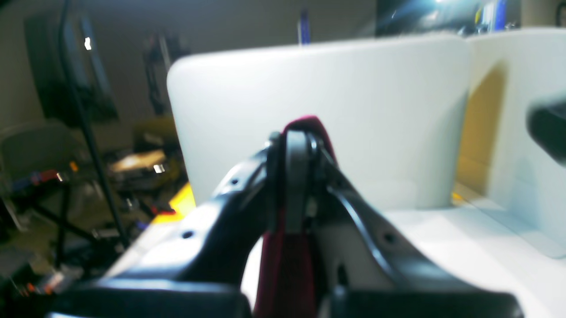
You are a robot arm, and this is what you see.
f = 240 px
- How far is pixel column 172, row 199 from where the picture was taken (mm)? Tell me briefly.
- Pixel column 172, row 199 sits 965 mm from the camera.
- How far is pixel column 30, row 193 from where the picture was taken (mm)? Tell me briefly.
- Pixel column 30, row 193 sits 924 mm from the camera.
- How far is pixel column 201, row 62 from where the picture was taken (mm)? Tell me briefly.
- Pixel column 201, row 62 sits 568 mm from the camera.
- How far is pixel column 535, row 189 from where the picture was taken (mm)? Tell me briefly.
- Pixel column 535, row 189 sits 546 mm from the camera.
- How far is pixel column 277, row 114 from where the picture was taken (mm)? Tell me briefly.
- Pixel column 277, row 114 sits 607 mm from the camera.
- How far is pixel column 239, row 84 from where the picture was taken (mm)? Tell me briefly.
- Pixel column 239, row 84 sits 580 mm from the camera.
